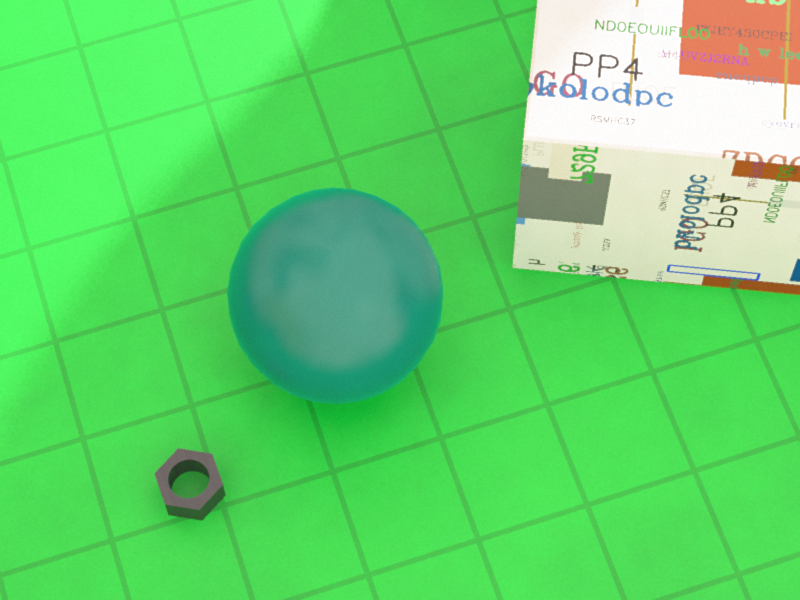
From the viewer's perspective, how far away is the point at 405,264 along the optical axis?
521mm

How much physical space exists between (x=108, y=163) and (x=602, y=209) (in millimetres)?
148

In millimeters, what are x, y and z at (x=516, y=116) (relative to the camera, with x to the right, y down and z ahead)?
(34, -53, 598)

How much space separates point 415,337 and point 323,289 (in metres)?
0.03

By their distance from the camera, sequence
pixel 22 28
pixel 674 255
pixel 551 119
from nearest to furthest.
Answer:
pixel 551 119 < pixel 674 255 < pixel 22 28

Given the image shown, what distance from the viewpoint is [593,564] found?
0.54 m

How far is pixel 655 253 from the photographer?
558 mm

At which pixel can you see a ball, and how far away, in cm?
(335,295), 51.3 cm

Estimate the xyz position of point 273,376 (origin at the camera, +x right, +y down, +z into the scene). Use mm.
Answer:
(-33, 20, 531)

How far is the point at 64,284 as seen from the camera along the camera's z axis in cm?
57.5

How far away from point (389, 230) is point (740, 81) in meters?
0.10

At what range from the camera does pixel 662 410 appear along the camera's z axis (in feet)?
1.83

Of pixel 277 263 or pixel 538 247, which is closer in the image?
pixel 277 263

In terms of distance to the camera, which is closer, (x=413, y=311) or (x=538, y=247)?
(x=413, y=311)

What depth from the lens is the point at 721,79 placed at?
519 mm

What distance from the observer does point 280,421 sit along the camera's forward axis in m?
0.56

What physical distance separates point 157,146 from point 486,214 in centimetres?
9.7

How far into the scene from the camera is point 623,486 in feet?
1.79
